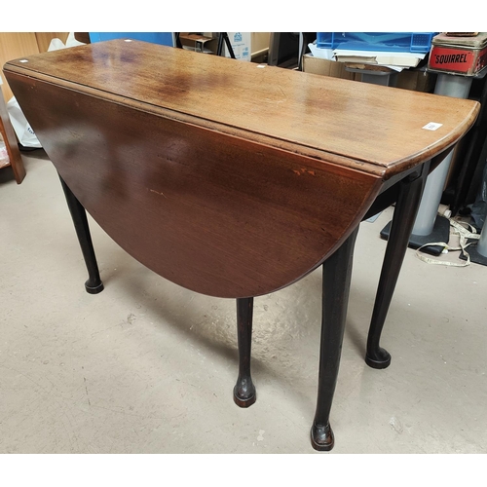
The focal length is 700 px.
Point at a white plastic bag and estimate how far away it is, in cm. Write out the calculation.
Pixel: (21, 126)
Edges: (9, 100), (33, 147)
Size in pixels = √((33 − 9)² + (147 − 100)²) = 53 px
Actual size ≈ 25.3 cm
Distance from the camera = focal length × actual size / size in pixels = 700 × 25.3 / 53 = 334.2 cm
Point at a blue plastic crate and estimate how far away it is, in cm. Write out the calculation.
Pixel: (377, 41)
Edges: (317, 40), (430, 42)
Size in pixels = √((430 − 317)² + (42 − 40)²) = 113 px
Actual size ≈ 42.5 cm
Distance from the camera = focal length × actual size / size in pixels = 700 × 42.5 / 113 = 263.3 cm
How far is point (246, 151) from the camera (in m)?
1.75
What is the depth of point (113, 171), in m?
2.02
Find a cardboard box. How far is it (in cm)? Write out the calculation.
Pixel: (325, 67)
Edges: (303, 61), (355, 76)
Size in pixels = √((355 − 303)² + (76 − 61)²) = 54 px
Actual size ≈ 22.2 cm
Distance from the camera = focal length × actual size / size in pixels = 700 × 22.2 / 54 = 287.8 cm
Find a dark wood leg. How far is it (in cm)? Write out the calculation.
Pixel: (332, 338)
Edges: (318, 449), (357, 227)
Size in pixels = √((357 − 318)² + (449 − 227)²) = 225 px
Actual size ≈ 60.3 cm
Distance from the camera = focal length × actual size / size in pixels = 700 × 60.3 / 225 = 187.6 cm
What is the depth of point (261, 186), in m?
1.75
